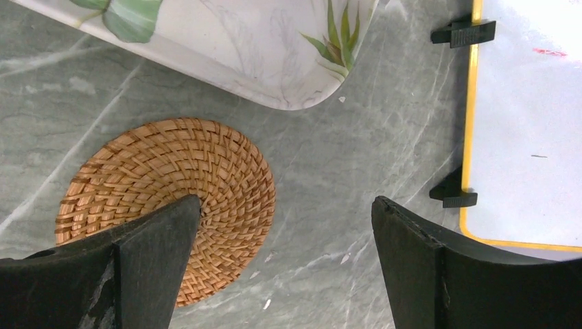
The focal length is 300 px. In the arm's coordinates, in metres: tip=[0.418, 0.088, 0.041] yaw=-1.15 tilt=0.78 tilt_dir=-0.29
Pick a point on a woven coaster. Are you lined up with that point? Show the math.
Woven coaster: pixel (172, 178)
Spot straight below the gripper: (259, 182)
Error right in the image ≈ -0.047 m
Error up in the image ≈ 0.011 m
Image right, in the arm's axes = (cos(yaw), sin(yaw)) = (cos(-1.15), sin(-1.15)) = (0.408, -0.913)
Image up, in the arm's axes = (-sin(yaw), cos(yaw)) = (0.913, 0.408)
Move = error right · image right + error up · image up = -0.047 · (0.408, -0.913) + 0.011 · (0.913, 0.408) = (-0.009, 0.047) m
New position = tip + move = (0.418, 0.088) + (-0.009, 0.047) = (0.409, 0.135) m
Distance to move = √((-0.009)² + 0.047²) = 0.048 m
Lined up (within 0.02 m)? 0.048 ≥ 0.02, so no
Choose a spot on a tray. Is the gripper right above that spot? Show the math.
Tray: pixel (261, 62)
Spot straight below the gripper: (259, 182)
Error right in the image ≈ 0.004 m
Error up in the image ≈ 0.065 m
Image right, in the arm's axes = (cos(yaw), sin(yaw)) = (cos(-1.15), sin(-1.15)) = (0.408, -0.913)
Image up, in the arm's axes = (-sin(yaw), cos(yaw)) = (0.913, 0.408)
Move = error right · image right + error up · image up = 0.004 · (0.408, -0.913) + 0.065 · (0.913, 0.408) = (0.061, 0.023) m
New position = tip + move = (0.418, 0.088) + (0.061, 0.023) = (0.479, 0.111) m
Distance to move = √(0.061² + 0.023²) = 0.065 m
Lined up (within 0.02 m)? 0.065 ≥ 0.02, so no
